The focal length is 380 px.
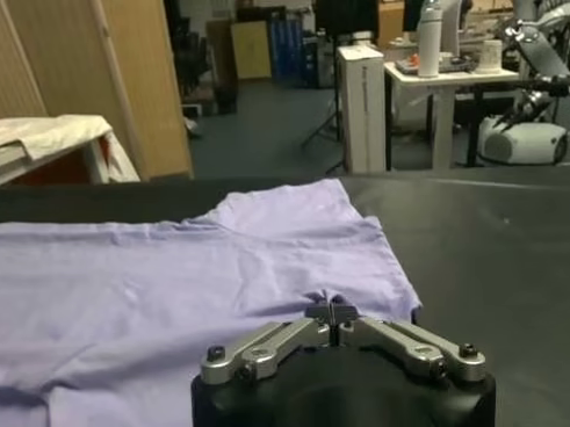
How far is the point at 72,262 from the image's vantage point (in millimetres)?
405

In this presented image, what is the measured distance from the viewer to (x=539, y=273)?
0.990ft

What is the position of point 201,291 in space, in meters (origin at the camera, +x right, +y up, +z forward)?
(-0.071, -0.067, 0.333)

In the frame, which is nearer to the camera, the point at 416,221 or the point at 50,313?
the point at 50,313

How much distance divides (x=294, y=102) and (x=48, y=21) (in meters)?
3.405

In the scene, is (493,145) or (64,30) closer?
(64,30)

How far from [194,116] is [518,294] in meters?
4.891

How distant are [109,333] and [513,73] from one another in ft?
4.132

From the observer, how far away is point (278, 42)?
7.318m

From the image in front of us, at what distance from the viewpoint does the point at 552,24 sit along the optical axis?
2.000 meters

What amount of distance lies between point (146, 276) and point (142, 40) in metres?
2.230

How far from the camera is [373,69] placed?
43.68 inches

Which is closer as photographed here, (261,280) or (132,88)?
(261,280)

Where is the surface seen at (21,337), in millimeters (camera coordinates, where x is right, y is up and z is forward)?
(-205, -97, 309)

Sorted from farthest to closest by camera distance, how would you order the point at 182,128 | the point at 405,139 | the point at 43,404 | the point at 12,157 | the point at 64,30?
the point at 405,139
the point at 182,128
the point at 64,30
the point at 12,157
the point at 43,404

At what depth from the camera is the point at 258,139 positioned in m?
3.686

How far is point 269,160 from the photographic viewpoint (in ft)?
10.256

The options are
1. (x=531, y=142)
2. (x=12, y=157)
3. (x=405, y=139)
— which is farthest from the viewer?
(x=405, y=139)

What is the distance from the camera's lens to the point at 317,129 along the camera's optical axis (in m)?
3.741

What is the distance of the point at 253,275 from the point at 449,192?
263 millimetres

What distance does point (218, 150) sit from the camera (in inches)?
137.87

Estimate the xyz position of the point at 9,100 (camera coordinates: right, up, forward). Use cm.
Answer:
(-147.1, 60.6, 214.9)

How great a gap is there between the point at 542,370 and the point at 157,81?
98.95 inches
